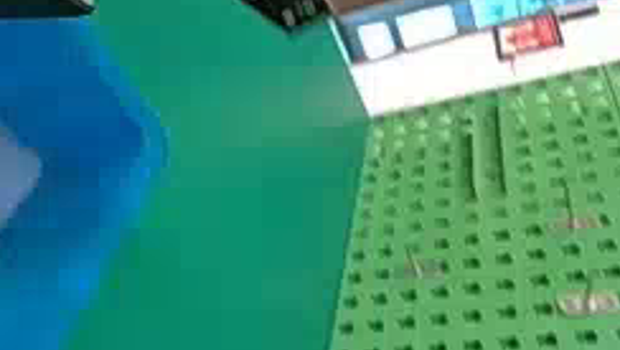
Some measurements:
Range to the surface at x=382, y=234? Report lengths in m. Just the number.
0.983
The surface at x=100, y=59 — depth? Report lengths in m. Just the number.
0.375
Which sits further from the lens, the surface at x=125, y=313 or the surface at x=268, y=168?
surface at x=268, y=168
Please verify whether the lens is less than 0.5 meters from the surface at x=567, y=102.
no
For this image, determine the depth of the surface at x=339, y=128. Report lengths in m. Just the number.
1.086
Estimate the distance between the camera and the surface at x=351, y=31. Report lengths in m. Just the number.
4.162
